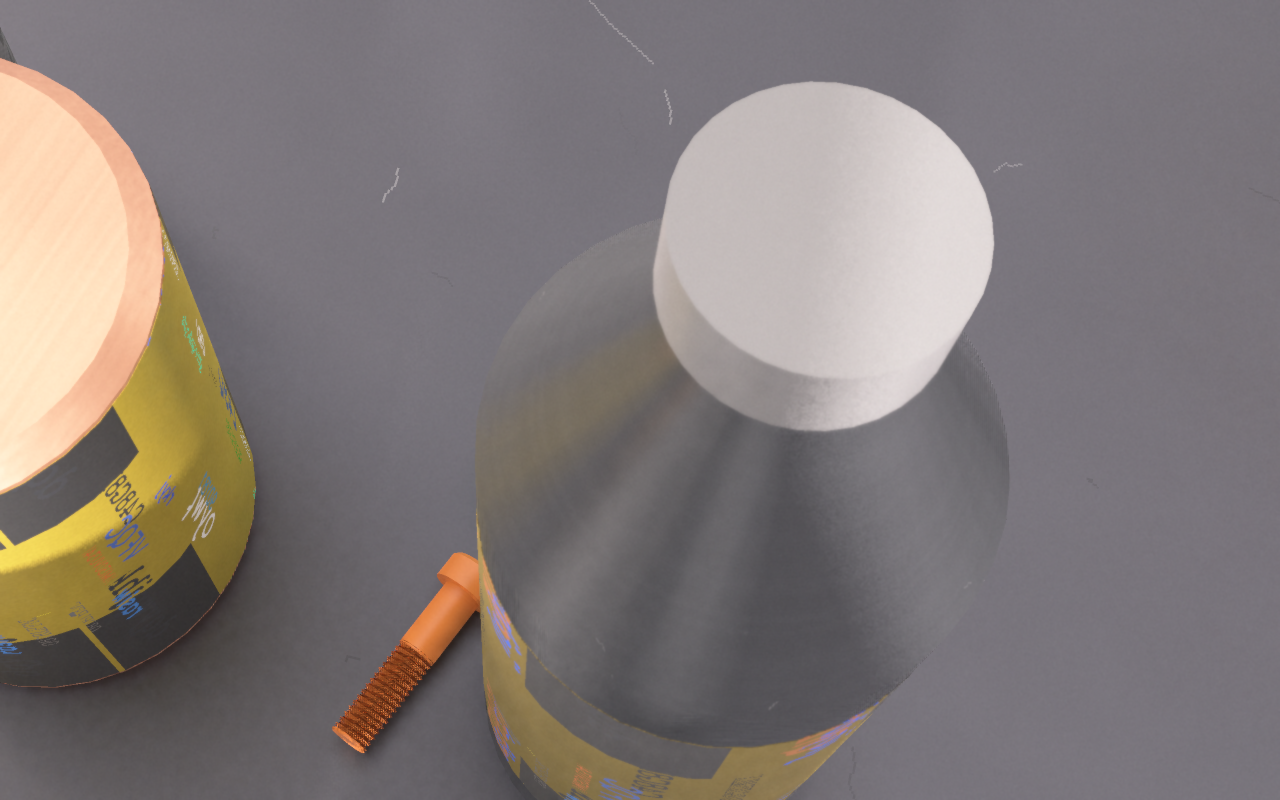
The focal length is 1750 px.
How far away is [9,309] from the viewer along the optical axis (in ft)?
0.792

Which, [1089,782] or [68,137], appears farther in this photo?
[1089,782]

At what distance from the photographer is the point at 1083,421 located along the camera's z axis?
36.8cm

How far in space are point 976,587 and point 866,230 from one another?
65 millimetres

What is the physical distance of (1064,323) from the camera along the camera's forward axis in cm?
37.6

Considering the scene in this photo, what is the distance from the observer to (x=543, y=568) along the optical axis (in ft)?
0.657

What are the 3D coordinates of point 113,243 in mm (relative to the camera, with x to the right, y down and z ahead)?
(-74, -22, 246)

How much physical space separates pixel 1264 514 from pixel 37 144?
0.250m

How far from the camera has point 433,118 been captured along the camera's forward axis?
38.3 cm

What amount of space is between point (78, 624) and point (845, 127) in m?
0.186

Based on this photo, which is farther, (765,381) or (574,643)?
(574,643)

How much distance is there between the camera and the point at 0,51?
1.087 ft

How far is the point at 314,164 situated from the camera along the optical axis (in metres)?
0.376

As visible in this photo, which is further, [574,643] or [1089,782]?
[1089,782]

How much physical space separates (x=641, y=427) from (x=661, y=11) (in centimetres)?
23.4

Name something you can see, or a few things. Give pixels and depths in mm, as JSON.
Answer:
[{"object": "bolt", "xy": [414, 652], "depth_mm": 331}]

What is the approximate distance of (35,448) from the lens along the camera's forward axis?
0.237 metres

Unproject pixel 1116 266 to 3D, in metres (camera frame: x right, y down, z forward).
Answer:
(0.104, -0.029, 0.382)
